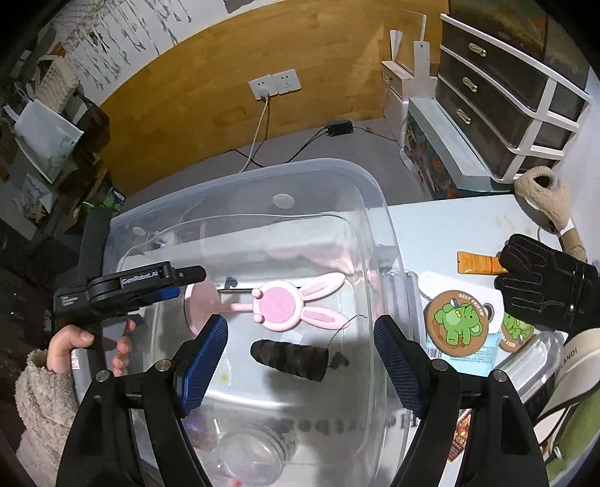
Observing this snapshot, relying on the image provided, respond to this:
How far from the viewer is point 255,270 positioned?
1.275ft

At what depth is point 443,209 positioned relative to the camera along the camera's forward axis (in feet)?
1.15

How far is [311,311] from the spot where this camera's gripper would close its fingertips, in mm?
211

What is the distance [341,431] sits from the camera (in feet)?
0.84

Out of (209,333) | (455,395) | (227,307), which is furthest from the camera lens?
(227,307)

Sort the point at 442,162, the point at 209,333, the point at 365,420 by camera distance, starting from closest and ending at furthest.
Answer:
the point at 209,333
the point at 365,420
the point at 442,162

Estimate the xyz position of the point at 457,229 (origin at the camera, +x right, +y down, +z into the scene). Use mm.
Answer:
(263, -47, 328)

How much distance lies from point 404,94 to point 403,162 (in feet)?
0.74

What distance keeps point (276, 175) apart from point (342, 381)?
275 millimetres

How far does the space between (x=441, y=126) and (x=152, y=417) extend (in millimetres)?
655

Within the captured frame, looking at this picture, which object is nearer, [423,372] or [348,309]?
[423,372]

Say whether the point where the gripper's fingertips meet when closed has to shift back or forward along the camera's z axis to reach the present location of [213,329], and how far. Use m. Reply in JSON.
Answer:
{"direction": "back", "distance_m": 0.028}

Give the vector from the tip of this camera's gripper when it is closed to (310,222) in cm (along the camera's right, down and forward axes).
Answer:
(0.7, -7.3, 10.9)

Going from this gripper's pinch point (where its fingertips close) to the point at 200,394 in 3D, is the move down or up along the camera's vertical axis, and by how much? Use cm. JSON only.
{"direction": "down", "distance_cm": 2.1}

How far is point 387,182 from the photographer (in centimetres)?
63.4

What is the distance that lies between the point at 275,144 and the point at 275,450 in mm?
921

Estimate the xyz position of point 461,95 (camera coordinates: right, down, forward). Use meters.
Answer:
(0.360, -0.367, 0.331)

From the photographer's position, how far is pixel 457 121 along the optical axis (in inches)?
15.80

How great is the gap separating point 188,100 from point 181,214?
2.448 ft

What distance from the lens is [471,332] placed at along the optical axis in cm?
22.9

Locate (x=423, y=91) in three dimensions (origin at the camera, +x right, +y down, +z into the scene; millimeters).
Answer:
(345, -472, 466)

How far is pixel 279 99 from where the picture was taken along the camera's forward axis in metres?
0.70

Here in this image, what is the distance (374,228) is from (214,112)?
87.6 centimetres

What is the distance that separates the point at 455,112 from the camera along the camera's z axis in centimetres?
39.5

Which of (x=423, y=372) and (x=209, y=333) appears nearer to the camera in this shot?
(x=423, y=372)

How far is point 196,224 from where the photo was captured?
0.808ft
